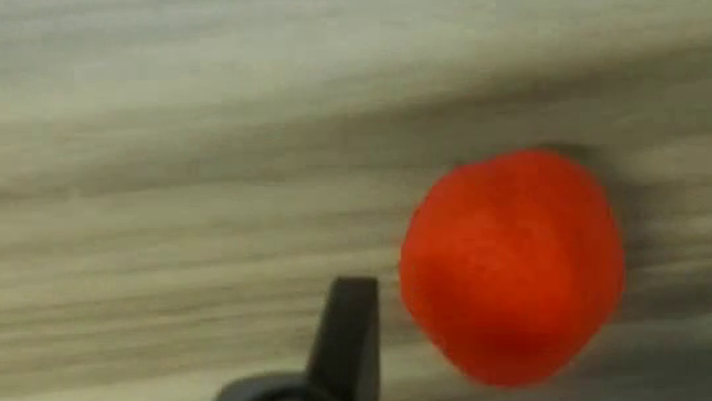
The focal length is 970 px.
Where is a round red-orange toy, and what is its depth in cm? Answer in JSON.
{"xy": [514, 239], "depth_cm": 17.2}
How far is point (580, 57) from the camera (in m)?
0.204
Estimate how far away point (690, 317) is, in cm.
21.7
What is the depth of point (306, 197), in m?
0.215
